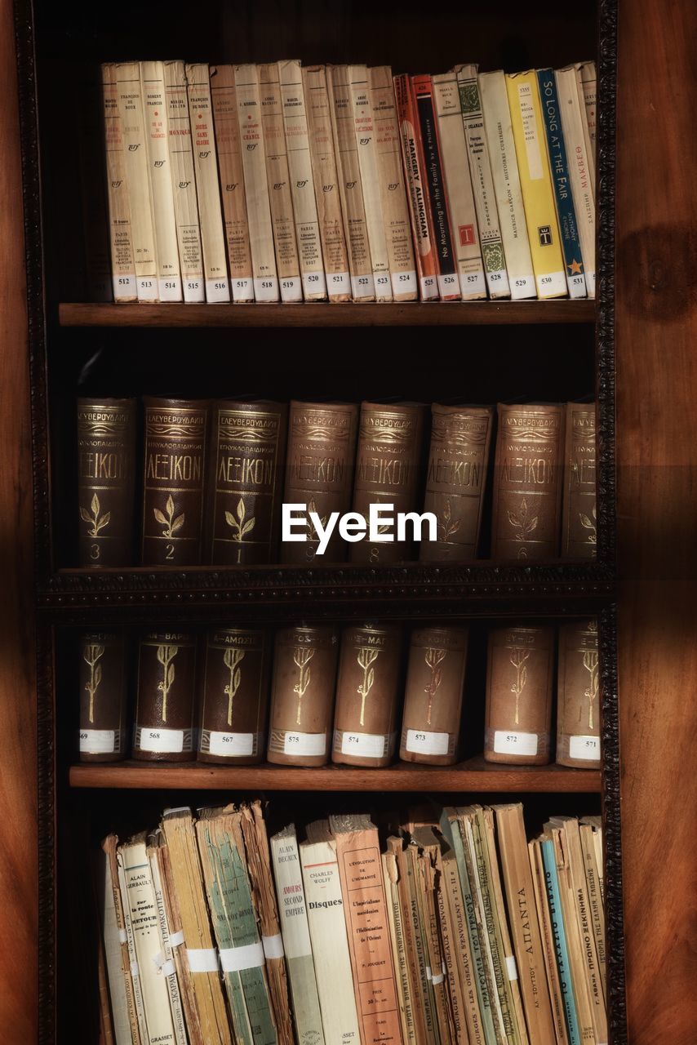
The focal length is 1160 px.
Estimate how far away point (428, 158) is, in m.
0.911
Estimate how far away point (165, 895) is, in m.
0.923
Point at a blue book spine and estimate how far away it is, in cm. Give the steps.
Pixel: (562, 184)
Opposite edges: (543, 69), (579, 297)
Apparent size = √((579 − 543)² + (297 − 69)²) = 231 px
Physical size ≈ 18.0 cm
Distance from the camera = focal length × physical size / apparent size = 1160 × 18.0 / 231 = 90.4 cm
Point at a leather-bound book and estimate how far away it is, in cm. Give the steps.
Pixel: (104, 482)
Opposite edges: (104, 400), (104, 566)
Apparent size = 566 − 400 = 166 px
Physical size ≈ 13.0 cm
Distance from the camera = focal length × physical size / apparent size = 1160 × 13.0 / 166 = 90.8 cm
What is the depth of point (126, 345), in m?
0.914
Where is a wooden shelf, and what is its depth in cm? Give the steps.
Pixel: (326, 317)
Opposite edges: (59, 317), (593, 313)
Apparent size = √((593 − 59)² + (317 − 313)²) = 534 px
Physical size ≈ 41.5 cm
Distance from the camera = focal length × physical size / apparent size = 1160 × 41.5 / 534 = 90.1 cm
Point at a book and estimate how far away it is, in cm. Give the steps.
Pixel: (184, 181)
Opposite edges: (174, 62), (194, 300)
Apparent size = √((194 − 174)² + (300 − 62)²) = 239 px
Physical size ≈ 18.7 cm
Distance from the camera = focal length × physical size / apparent size = 1160 × 18.7 / 239 = 90.8 cm
